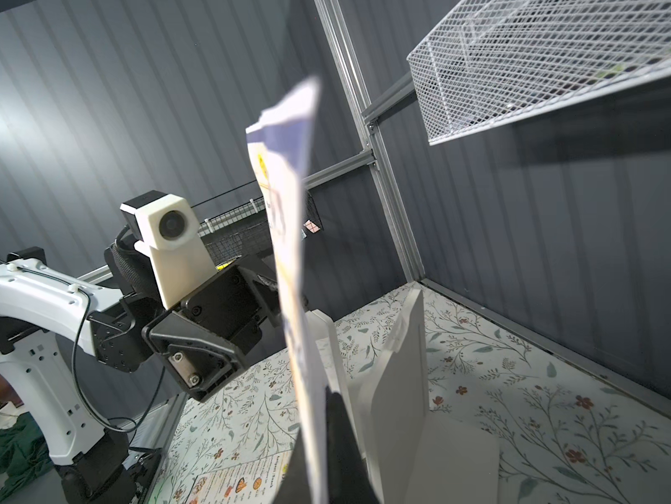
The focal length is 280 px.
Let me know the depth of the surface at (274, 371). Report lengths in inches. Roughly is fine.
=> 28
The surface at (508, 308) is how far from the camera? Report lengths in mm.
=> 578
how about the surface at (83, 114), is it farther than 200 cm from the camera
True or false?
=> false
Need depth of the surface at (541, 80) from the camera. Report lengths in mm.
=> 238
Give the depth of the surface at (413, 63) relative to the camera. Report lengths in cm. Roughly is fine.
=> 36
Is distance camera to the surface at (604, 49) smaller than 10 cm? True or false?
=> false
